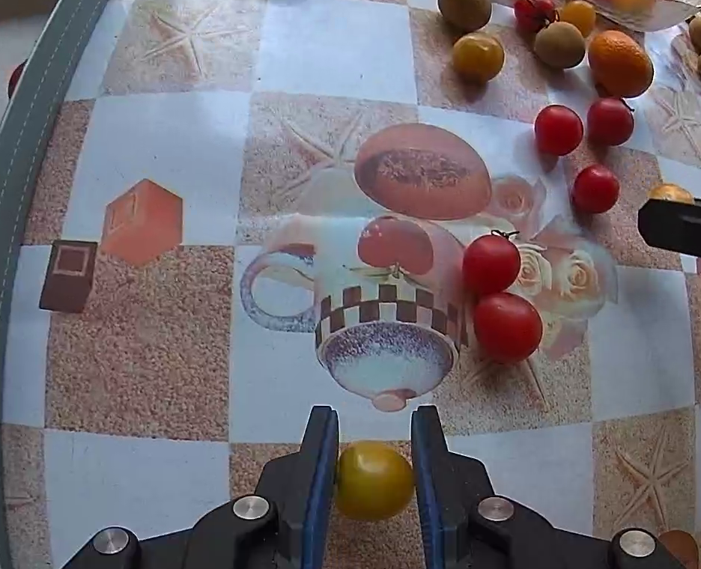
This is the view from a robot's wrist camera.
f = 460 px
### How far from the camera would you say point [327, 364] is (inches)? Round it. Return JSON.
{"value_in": 6}

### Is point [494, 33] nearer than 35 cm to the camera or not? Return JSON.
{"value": true}

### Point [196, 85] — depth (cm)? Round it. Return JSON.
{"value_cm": 17}

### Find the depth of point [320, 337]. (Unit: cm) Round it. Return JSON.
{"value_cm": 15}

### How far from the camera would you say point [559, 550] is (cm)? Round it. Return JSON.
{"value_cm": 6}

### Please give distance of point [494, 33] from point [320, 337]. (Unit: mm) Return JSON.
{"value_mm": 172}

